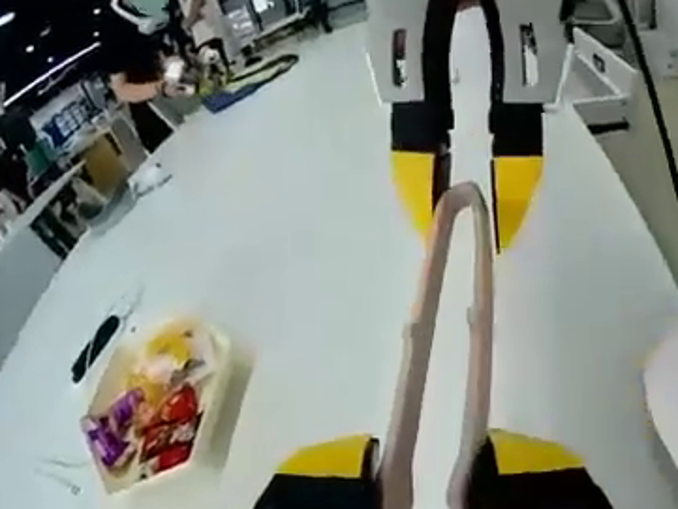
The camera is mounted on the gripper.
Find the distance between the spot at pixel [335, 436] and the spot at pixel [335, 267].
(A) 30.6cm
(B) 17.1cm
(B) 17.1cm
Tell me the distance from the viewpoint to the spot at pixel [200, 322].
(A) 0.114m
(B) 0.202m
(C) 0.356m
(C) 0.356m
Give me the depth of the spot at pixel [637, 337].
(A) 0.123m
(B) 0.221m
(B) 0.221m
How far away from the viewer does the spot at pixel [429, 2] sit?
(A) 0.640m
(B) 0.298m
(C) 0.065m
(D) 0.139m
(D) 0.139m
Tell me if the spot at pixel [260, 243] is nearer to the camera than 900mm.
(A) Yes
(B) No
(A) Yes
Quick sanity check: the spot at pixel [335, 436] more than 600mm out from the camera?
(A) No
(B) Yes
(A) No
